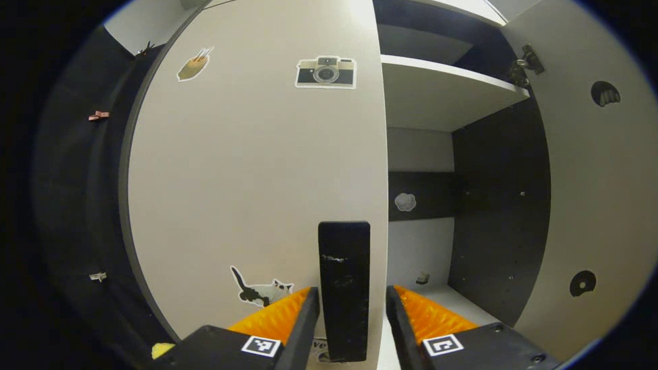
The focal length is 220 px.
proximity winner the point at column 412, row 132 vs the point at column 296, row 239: The point at column 296, row 239
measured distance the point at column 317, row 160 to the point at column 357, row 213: 5.0 cm
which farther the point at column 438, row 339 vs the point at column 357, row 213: The point at column 357, row 213
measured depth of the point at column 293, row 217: 14.7 cm
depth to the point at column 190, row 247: 14.8 cm
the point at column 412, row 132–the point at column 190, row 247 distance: 48.0 cm
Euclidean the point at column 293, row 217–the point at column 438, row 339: 12.2 cm
